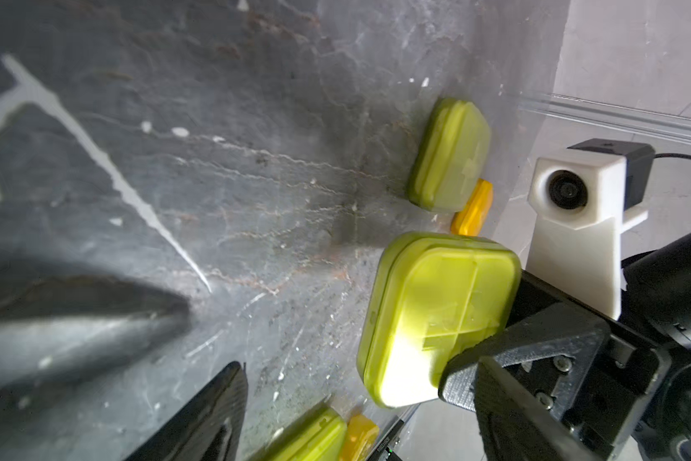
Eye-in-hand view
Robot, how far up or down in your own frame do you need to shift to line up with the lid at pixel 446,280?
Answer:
up: 0.7 inches
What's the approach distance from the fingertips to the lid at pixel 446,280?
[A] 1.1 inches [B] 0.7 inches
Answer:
[A] 1.1 inches
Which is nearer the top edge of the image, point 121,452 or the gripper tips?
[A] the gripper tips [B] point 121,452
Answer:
[A] the gripper tips
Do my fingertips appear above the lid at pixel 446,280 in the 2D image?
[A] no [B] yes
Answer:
[A] no
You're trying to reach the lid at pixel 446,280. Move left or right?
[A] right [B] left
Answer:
[A] right
